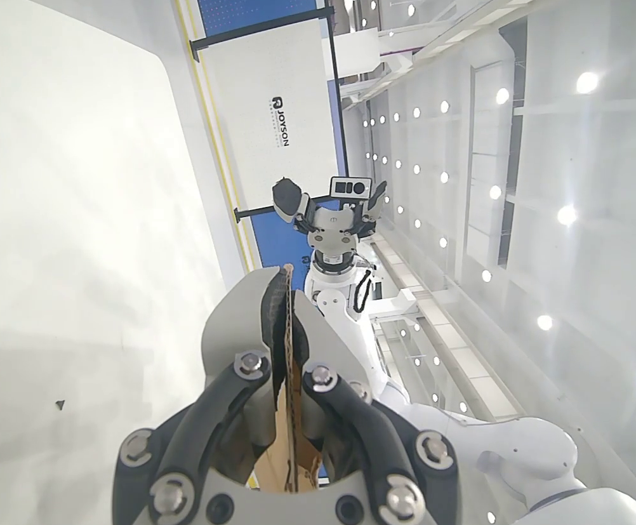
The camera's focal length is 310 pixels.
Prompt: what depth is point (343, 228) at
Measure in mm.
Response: 432 millimetres.

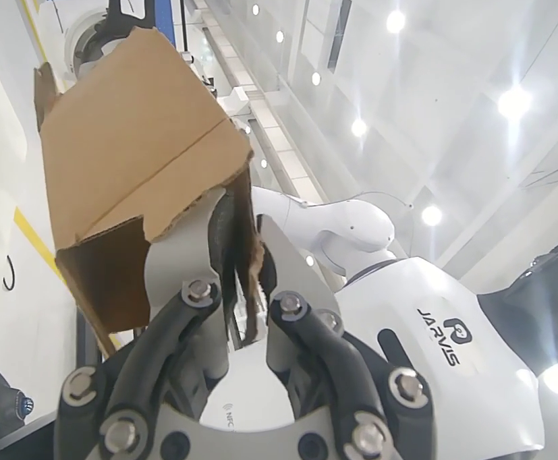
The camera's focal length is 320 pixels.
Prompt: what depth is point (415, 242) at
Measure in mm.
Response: 5212 millimetres.

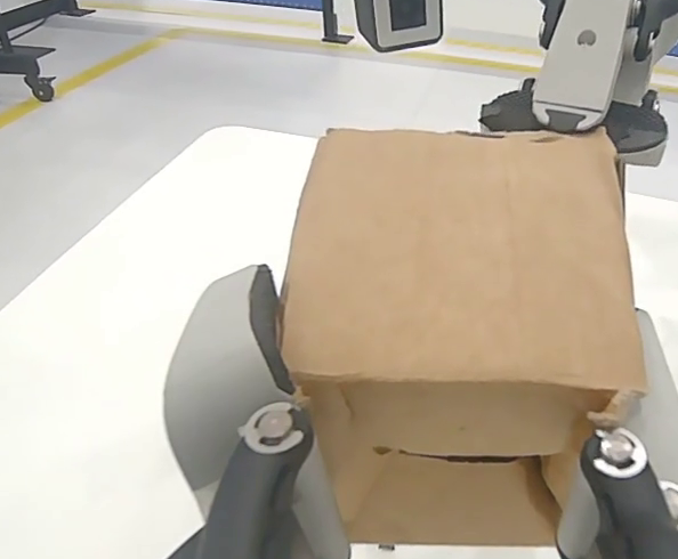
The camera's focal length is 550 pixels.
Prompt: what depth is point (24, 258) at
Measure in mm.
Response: 1538 millimetres.

